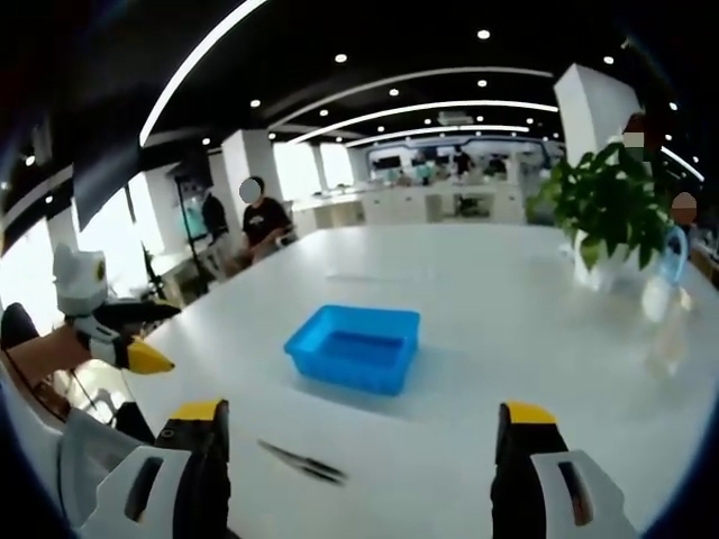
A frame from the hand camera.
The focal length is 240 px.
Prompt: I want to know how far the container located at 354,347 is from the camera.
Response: 36.9 cm

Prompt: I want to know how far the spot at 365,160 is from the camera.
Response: 497.7 cm

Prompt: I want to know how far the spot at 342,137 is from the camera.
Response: 475.6 cm

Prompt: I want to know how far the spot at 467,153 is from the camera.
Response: 445.7 cm

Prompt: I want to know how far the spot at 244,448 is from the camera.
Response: 21.7 cm

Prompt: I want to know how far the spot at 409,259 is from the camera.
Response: 66.5 cm

